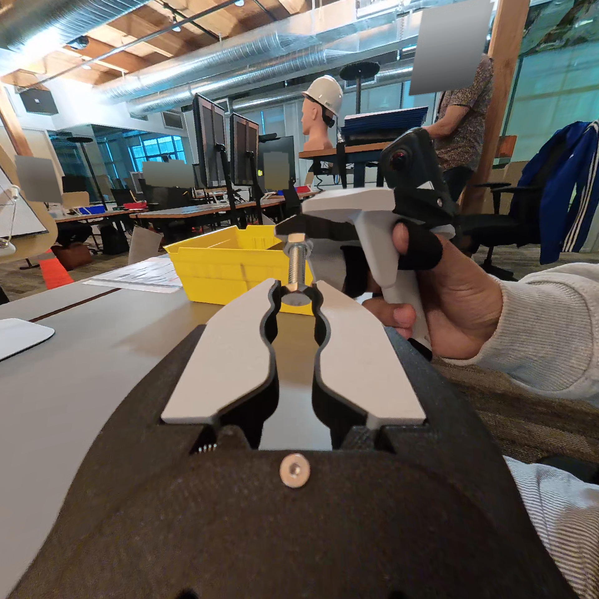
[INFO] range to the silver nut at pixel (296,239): 0.138 meters.
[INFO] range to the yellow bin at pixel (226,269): 0.385 meters.
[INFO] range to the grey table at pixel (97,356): 0.322 meters.
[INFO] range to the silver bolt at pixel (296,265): 0.136 meters.
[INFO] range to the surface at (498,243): 1.764 meters.
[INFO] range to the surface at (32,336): 0.373 meters.
